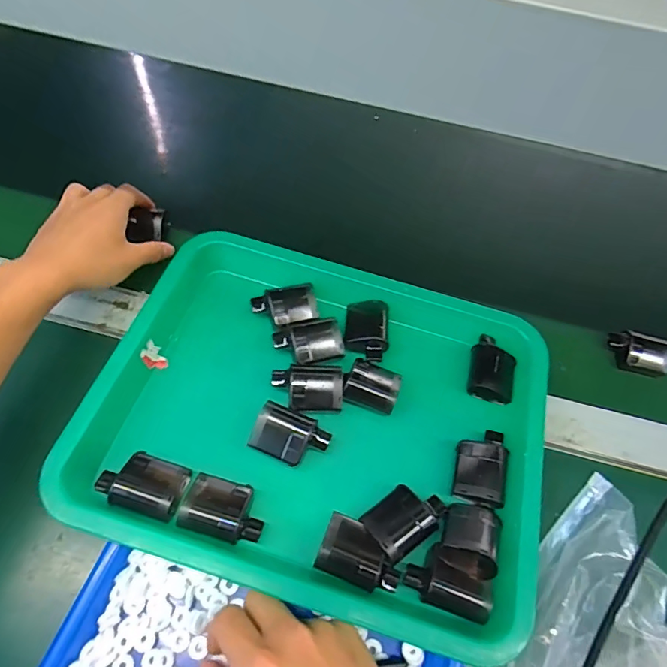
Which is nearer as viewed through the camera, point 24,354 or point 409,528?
point 409,528

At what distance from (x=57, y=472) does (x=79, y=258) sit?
169 millimetres

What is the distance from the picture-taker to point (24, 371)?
39.1 cm

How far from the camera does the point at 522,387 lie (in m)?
0.38

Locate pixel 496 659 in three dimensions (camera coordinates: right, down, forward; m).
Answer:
(0.098, 0.197, 0.281)

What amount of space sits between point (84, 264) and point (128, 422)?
0.13 metres

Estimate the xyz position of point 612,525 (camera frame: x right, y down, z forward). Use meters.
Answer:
(0.182, 0.125, 0.304)

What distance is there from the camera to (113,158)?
136.6cm

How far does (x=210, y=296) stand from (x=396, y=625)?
0.29 metres

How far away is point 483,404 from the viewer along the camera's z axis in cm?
38.6

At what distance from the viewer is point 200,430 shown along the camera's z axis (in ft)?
1.21

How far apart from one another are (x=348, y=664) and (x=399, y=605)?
0.172ft

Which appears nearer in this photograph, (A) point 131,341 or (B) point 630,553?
(B) point 630,553

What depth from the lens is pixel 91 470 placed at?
32.2cm

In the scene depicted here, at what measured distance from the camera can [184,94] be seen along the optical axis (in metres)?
1.46

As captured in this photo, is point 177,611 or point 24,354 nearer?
point 177,611

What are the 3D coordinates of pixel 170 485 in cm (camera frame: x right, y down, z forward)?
(-11.2, 10.4, 31.9)

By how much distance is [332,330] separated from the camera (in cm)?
38.9

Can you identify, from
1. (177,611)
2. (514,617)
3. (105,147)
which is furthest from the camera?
(105,147)

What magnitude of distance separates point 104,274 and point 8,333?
9.1cm

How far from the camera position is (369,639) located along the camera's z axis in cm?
32.2

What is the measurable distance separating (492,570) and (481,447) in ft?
0.29

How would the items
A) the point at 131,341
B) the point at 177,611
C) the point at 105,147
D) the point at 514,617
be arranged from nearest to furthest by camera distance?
the point at 514,617, the point at 177,611, the point at 131,341, the point at 105,147
